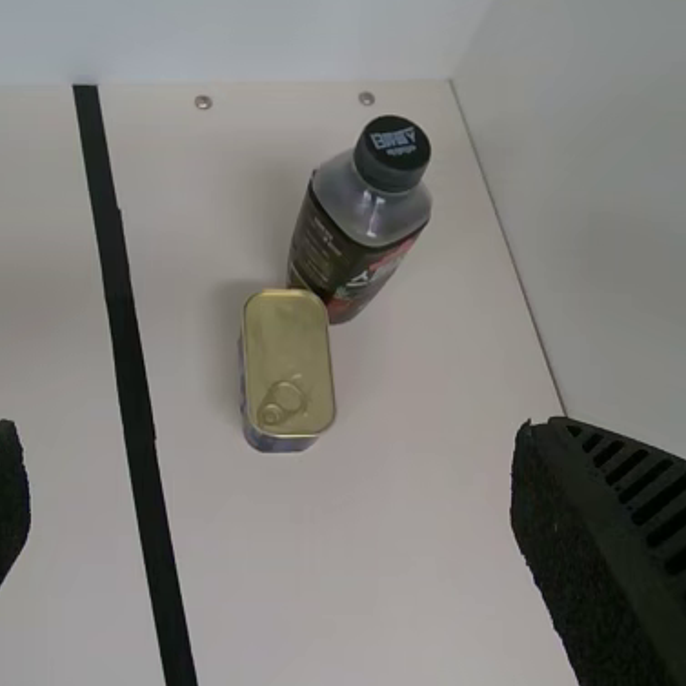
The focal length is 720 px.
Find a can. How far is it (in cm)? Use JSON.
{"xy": [286, 363], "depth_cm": 45.4}
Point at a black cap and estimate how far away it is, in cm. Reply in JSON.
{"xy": [390, 157], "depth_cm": 38.0}
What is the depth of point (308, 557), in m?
0.461
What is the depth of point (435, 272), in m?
0.562
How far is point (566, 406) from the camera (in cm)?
54.5
